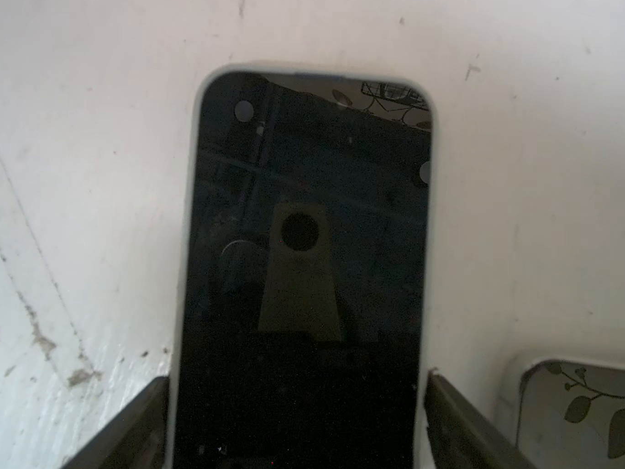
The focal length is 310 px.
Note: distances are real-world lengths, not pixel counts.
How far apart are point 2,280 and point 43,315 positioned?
0.057 feet

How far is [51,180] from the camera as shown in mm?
97

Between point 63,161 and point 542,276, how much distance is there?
0.16m

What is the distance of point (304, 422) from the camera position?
0.09 meters

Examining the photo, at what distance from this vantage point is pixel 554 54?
10.9 centimetres

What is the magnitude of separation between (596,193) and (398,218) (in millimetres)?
74

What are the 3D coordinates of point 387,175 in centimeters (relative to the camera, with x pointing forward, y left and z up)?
(9.2, -2.2, 1.7)

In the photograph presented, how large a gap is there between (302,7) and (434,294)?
10.2 centimetres

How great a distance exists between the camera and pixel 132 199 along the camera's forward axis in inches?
3.90

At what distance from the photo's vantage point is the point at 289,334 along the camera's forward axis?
9.0 centimetres

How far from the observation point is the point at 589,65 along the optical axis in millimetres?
109

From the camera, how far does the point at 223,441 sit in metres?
0.09

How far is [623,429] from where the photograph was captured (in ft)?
0.33

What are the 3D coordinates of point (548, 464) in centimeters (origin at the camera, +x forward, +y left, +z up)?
(9.8, -7.1, -6.5)

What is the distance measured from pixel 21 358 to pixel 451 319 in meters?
0.14

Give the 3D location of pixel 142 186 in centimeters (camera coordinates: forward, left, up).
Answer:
(9.9, 5.7, 1.5)

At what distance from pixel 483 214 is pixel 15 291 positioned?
15.6cm

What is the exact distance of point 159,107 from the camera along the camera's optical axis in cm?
10.0
